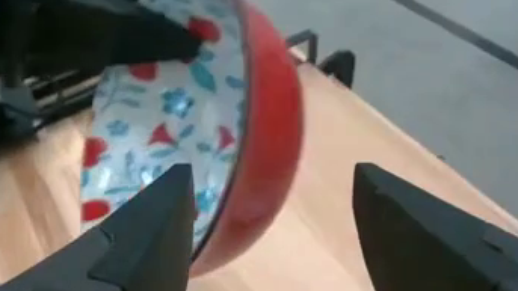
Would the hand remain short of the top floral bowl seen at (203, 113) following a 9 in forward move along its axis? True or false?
false
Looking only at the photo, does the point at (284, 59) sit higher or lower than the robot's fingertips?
higher
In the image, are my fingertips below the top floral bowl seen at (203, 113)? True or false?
true
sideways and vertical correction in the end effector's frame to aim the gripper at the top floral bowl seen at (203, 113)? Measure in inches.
0.8 to the left; 1.1 down
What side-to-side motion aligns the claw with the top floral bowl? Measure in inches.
0.8 to the left
